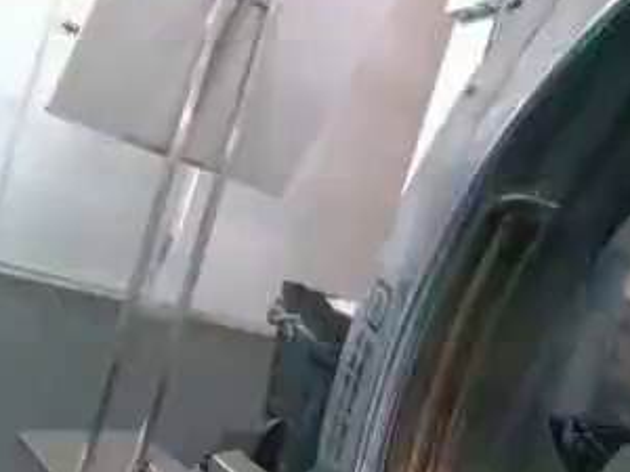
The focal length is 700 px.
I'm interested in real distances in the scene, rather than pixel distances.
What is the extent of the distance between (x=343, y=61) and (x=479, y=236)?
4.648ft

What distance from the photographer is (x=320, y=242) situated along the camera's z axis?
3.553m

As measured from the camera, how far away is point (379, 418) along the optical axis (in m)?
0.288

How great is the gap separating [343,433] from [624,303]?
0.440 ft

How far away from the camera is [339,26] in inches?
62.66

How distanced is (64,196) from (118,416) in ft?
5.740

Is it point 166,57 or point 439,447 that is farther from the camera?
point 166,57

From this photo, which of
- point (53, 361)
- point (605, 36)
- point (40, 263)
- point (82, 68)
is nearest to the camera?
point (605, 36)

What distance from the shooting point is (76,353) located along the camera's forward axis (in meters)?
2.237

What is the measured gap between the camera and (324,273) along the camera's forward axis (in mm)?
3582

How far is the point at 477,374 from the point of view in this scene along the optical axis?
0.287 metres

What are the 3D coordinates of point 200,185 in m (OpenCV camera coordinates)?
(-0.509, -0.225, 3.255)

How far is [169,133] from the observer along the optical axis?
4.907ft

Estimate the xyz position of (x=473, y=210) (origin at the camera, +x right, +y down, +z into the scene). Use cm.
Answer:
(6.2, -1.0, 26.6)

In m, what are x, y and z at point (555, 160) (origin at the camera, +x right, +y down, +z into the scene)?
(0.092, -0.029, 0.258)

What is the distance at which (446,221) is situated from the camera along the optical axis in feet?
0.891

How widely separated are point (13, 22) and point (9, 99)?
318mm

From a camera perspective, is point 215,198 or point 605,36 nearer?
point 605,36

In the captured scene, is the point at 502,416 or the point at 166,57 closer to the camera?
the point at 502,416

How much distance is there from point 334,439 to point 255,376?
7.587ft

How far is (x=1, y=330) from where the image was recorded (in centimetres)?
224.9

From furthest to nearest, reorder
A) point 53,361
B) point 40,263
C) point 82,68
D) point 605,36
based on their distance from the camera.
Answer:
point 40,263, point 53,361, point 82,68, point 605,36

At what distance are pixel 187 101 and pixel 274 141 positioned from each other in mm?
238
